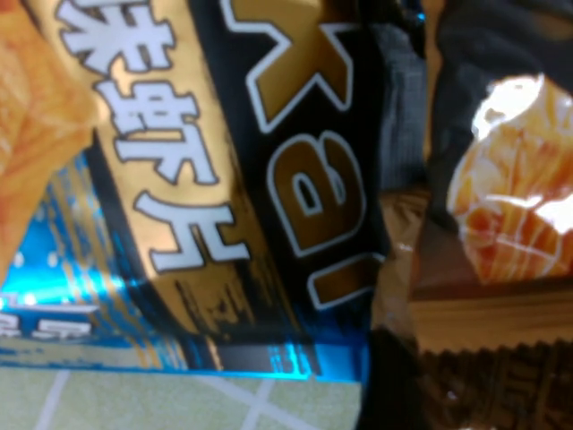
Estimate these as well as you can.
### Is the point at (87,240) nearer than 13 cm to the camera or not? Yes or no?
yes

### Camera-to-point at (273,270) range? Tell me briefly.
Maybe 11.0 cm.

### Depth estimate for the point at (33,185), please. Tell me briefly.
About 10.0 cm from the camera.

### What is the distance between the camera and the point at (376,412)? Tell me briefly.
The camera is 8.5 cm from the point at (376,412).

